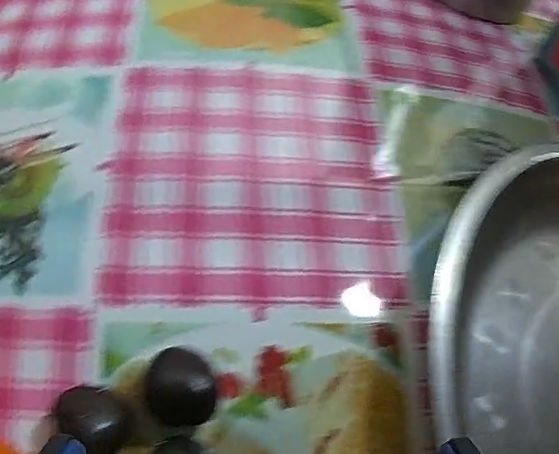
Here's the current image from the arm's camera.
- distance camera point [493, 147]
Round it.
- 9 in
- Along the viewing direction, how far away is point [262, 285]? Round it.
- 7 in
- Need depth of point [414, 293] from the camera. Round it.
- 8 in
- 20 in — is point [51, 45] closer than that to the camera? Reply YES or NO.
- YES
- Depth reading at point [22, 114]? Round it.
- 8 in
